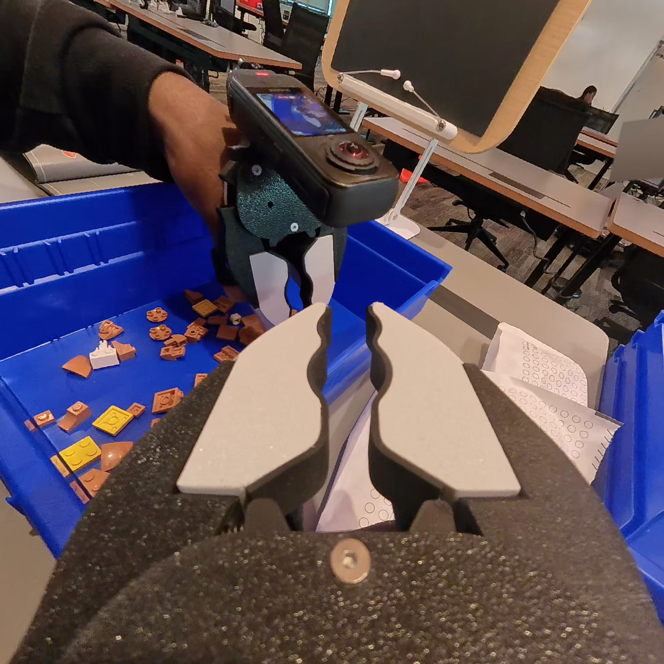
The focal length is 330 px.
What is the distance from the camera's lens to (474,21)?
391 mm

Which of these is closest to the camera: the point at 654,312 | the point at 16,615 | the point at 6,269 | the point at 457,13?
the point at 16,615

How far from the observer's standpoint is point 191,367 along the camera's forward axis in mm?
274

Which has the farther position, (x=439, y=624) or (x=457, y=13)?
(x=457, y=13)

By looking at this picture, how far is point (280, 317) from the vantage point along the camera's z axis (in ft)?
0.844

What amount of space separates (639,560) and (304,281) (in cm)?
29.7

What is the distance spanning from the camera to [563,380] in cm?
30.4

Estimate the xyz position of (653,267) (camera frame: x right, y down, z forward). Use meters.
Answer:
(1.300, -0.257, 1.269)

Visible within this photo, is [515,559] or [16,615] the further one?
[16,615]

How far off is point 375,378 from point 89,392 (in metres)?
0.230

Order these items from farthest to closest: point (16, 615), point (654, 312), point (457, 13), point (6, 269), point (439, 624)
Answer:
1. point (654, 312)
2. point (457, 13)
3. point (6, 269)
4. point (16, 615)
5. point (439, 624)

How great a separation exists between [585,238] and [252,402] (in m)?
2.094

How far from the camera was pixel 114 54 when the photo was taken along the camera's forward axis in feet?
0.680

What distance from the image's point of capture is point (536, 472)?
0.065 metres

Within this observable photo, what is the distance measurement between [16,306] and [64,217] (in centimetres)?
6.8

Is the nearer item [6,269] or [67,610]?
[67,610]

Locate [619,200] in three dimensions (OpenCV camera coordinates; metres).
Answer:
(1.390, -0.630, 1.524)

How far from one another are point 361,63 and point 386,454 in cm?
59.9

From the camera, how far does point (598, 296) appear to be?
8.145 feet

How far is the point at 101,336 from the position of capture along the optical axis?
27.4 cm

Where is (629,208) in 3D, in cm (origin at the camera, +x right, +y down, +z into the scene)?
(138.4, -57.2, 146.9)

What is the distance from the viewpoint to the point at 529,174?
1.657 m

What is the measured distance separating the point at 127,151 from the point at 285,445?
0.821 ft
